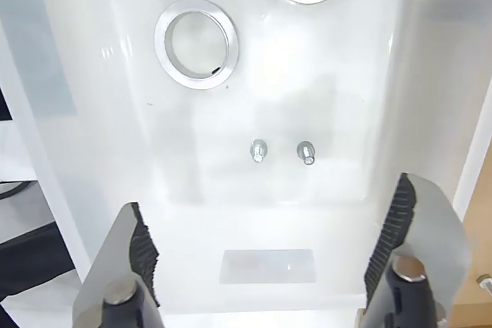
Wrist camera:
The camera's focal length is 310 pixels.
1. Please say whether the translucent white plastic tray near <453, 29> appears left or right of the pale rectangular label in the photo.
right
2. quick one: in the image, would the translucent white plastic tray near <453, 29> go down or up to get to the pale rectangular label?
down
